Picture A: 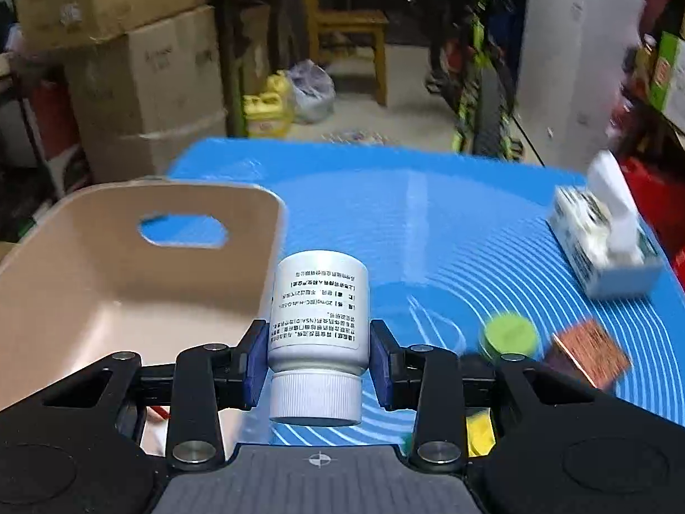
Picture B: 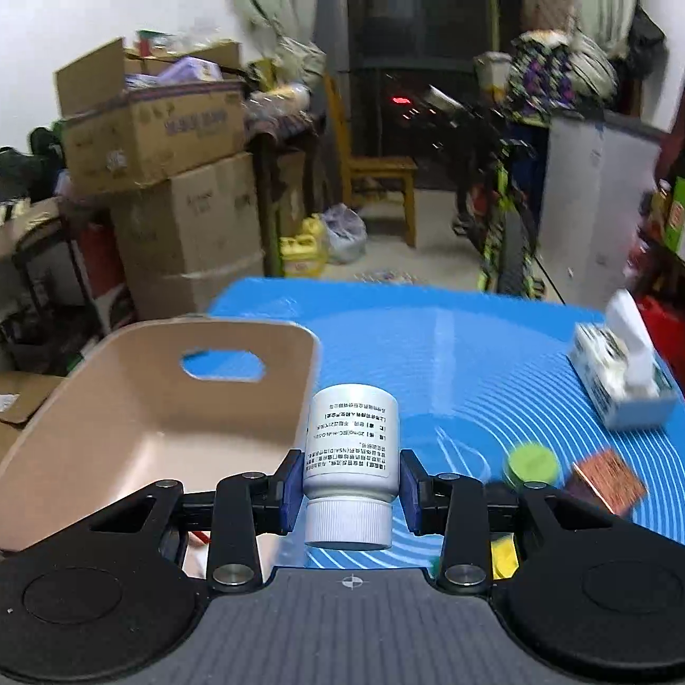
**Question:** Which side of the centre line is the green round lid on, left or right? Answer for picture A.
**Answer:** Right.

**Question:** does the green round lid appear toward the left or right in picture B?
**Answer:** Right.

